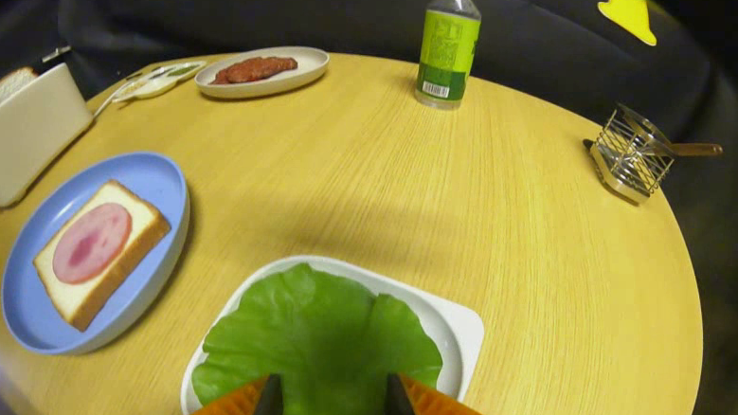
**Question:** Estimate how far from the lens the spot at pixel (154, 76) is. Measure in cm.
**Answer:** About 45.4 cm

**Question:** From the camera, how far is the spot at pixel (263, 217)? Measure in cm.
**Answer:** About 23.3 cm

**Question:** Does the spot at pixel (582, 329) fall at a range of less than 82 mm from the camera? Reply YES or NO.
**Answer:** NO

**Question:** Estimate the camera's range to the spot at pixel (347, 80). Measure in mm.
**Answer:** About 435 mm

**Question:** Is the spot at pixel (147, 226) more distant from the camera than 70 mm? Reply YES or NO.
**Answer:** YES

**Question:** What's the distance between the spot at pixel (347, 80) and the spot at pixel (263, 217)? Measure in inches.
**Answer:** About 12.2 in

